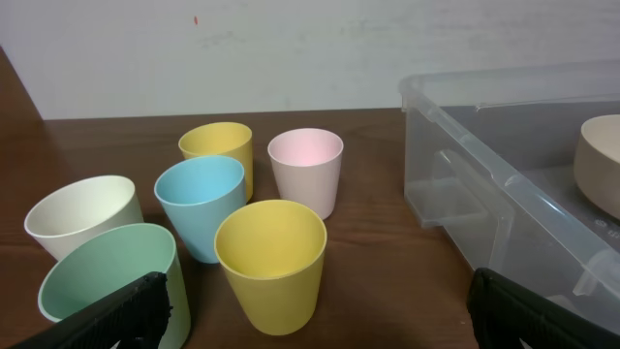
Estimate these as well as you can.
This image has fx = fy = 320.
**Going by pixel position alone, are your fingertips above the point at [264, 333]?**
Yes.

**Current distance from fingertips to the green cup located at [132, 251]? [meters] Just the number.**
0.193

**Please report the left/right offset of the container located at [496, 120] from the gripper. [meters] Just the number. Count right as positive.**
+0.208

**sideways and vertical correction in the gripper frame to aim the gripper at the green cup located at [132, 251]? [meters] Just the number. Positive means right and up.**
[-0.133, -0.081]

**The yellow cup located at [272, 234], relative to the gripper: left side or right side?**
left

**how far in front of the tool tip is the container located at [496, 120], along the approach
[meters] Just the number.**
0.273

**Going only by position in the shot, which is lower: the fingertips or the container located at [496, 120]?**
The fingertips.

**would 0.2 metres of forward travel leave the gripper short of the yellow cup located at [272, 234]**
No.

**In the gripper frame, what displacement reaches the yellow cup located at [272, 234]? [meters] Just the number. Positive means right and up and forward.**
[-0.031, -0.081, +0.135]

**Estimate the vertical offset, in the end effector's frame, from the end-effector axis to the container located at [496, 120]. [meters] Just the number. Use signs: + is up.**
-0.027

